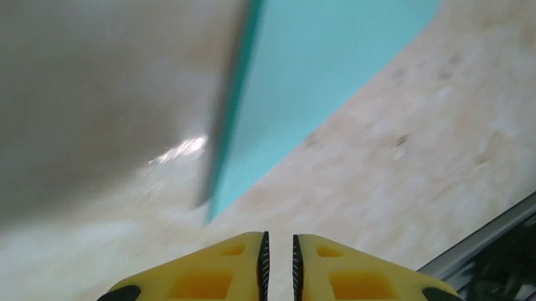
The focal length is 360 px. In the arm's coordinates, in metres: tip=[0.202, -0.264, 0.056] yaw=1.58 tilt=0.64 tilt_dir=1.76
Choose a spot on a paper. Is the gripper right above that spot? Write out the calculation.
Paper: at (348, 18)
Where the gripper would land: (209, 181)
Gap right in the image ≈ 0.062 m
Gap up in the image ≈ 0.053 m
Image right, in the arm's axes = (cos(yaw), sin(yaw)) = (cos(1.58), sin(1.58)) = (-0.009, 1.000)
Image up, in the arm's axes = (-sin(yaw), cos(yaw)) = (-1.000, -0.009)
Move = gap right × image right + gap up × image up = 0.062 × (-0.009, 1.000) + 0.053 × (-1.000, -0.009) = (-0.054, 0.062) m
New position = tip + move = (0.202, -0.264) + (-0.054, 0.062) = (0.148, -0.202) m
Length of the move = √((-0.054)² + 0.062²) = 0.082 m
Lined up (within 0.02 m)? 0.082 ≥ 0.02, so no
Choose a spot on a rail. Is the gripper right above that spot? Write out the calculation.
Rail: at (502, 230)
Where the gripper would land: (209, 181)
Gap right in the image ≈ 0.270 m
Gap up in the image ≈ -0.135 m
Image right, in the arm's axes = (cos(yaw), sin(yaw)) = (cos(1.58), sin(1.58)) = (-0.009, 1.000)
Image up, in the arm's axes = (-sin(yaw), cos(yaw)) = (-1.000, -0.009)
Move = gap right × image right + gap up × image up = 0.270 × (-0.009, 1.000) + (-0.135) × (-1.000, -0.009) = (0.133, 0.271) m
New position = tip + move = (0.202, -0.264) + (0.133, 0.271) = (0.335, 0.007) m
Length of the move = √(0.133² + 0.271²) = 0.302 m
Lined up (within 0.02 m)? 0.302 ≥ 0.02, so no
